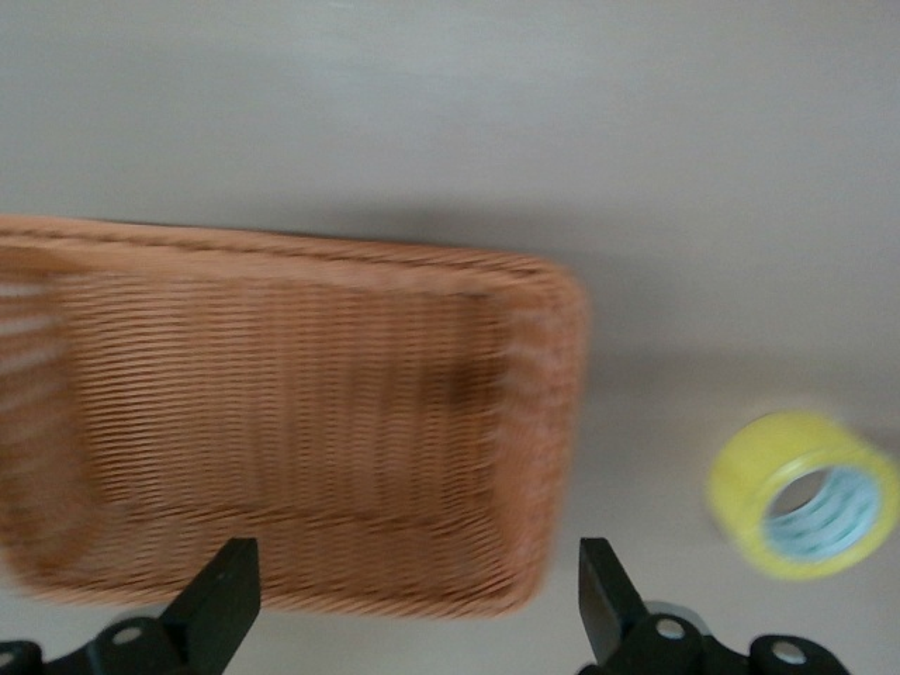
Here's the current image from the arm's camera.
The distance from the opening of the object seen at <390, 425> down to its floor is 2.3 in.
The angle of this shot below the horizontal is 70°.
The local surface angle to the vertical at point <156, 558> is 22°.
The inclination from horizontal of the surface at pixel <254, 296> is 6°.
